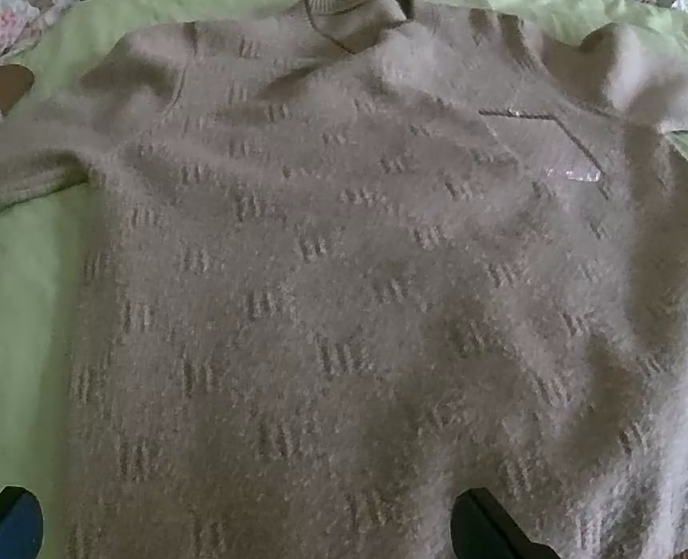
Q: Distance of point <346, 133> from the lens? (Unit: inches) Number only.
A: 14.0
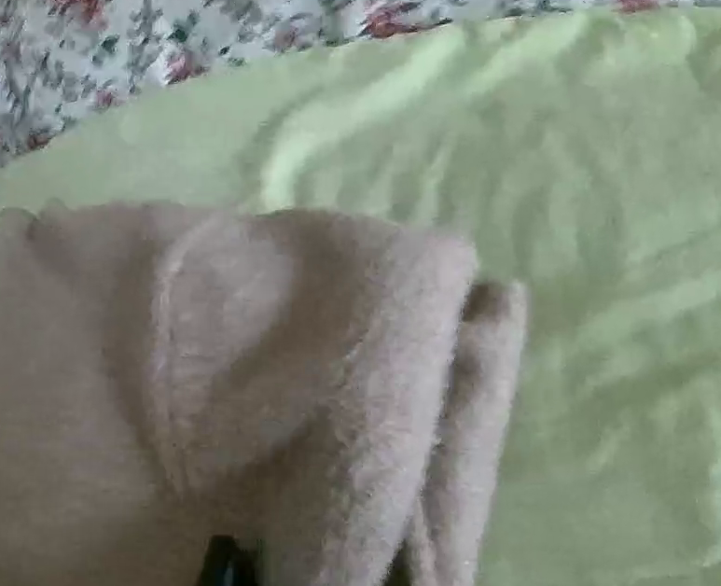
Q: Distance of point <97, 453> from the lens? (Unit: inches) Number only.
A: 5.6
